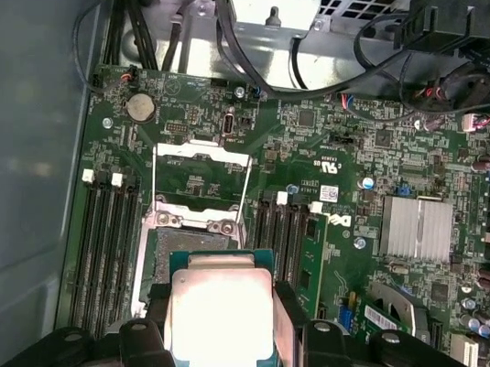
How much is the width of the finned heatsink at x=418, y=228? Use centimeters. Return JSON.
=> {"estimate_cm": 4.5}
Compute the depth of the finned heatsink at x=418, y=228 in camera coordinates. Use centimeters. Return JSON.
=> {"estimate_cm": 25.2}
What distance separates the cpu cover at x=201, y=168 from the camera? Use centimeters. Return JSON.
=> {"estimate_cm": 26.8}
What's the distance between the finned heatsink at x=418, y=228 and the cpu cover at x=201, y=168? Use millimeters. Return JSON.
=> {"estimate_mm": 158}
